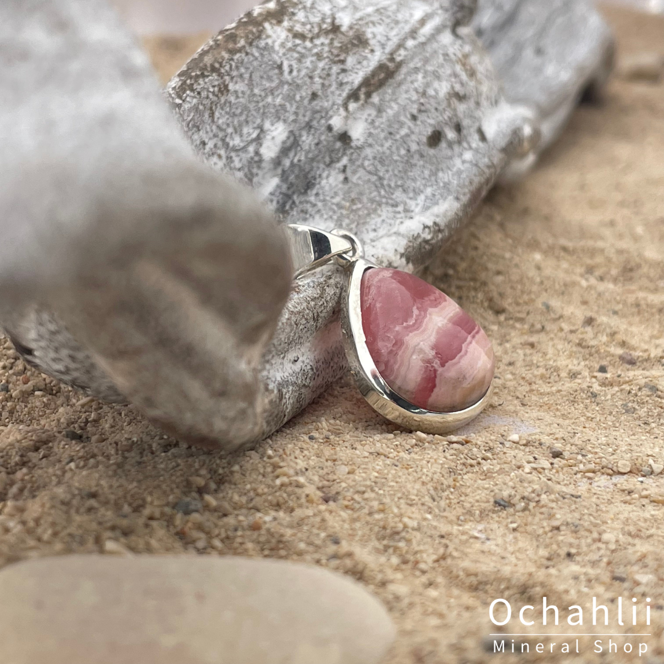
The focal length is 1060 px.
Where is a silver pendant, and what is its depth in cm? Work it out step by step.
Pixel: (403, 353)
Edges: (297, 224), (473, 417)
Size in the image = √((473 − 297)² + (417 − 224)²) = 261 px
Physical size ≈ 2.8 cm
Distance = focal length × physical size / size in the image = 1060 × 2.8 / 261 = 11.4 cm
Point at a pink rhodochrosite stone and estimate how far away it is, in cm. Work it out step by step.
Pixel: (424, 342)
Edges: (364, 273), (476, 401)
Size in the image = √((476 − 364)² + (401 − 273)²) = 170 px
Physical size ≈ 1.9 cm
Distance = focal length × physical size / size in the image = 1060 × 1.9 / 170 = 11.8 cm
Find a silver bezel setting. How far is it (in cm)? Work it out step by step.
Pixel: (374, 379)
Edges: (332, 231), (436, 432)
Size in the image = √((436 − 332)² + (432 − 231)²) = 226 px
Physical size ≈ 2.4 cm
Distance = focal length × physical size / size in the image = 1060 × 2.4 / 226 = 11.3 cm
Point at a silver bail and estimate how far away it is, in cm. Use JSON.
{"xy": [320, 247], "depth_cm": 11.9}
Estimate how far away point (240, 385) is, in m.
0.097
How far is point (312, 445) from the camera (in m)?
0.111
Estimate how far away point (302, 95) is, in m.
0.127
